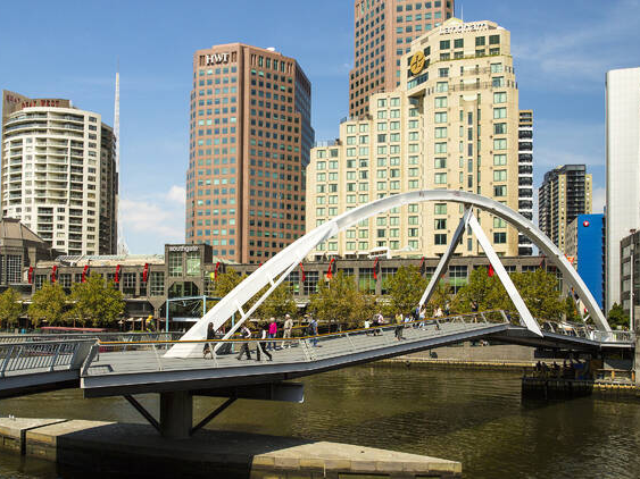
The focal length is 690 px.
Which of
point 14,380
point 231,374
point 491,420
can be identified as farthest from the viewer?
point 491,420

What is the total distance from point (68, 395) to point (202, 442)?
23275 mm

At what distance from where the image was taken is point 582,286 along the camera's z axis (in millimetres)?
57488

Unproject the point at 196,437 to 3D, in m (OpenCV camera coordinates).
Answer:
(-5.57, 8.91, 31.01)

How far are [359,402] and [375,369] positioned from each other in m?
24.0

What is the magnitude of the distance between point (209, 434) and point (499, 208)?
28.4m

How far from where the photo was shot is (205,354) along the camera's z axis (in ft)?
92.7

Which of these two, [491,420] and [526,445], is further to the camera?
[491,420]

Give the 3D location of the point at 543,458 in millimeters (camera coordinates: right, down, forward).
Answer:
(10825, 10591, 33888)

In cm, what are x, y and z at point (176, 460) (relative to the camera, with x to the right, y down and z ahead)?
(-598, 924, 2881)

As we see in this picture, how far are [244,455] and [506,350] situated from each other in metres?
51.4

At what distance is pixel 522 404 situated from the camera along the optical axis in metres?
49.4

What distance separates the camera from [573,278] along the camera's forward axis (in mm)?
57119

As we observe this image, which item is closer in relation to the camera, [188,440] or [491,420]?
[188,440]

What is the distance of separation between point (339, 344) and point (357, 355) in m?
1.04

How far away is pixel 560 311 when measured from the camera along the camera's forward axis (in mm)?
78939

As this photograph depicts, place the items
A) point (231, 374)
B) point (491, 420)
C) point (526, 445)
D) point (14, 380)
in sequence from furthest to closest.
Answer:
point (491, 420) → point (526, 445) → point (231, 374) → point (14, 380)

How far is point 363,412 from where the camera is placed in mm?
44159

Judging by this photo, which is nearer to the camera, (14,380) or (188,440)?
(14,380)

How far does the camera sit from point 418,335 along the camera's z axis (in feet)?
123

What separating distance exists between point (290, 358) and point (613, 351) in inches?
1527

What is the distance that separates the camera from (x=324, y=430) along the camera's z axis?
1491 inches

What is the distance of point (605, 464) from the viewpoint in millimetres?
32613
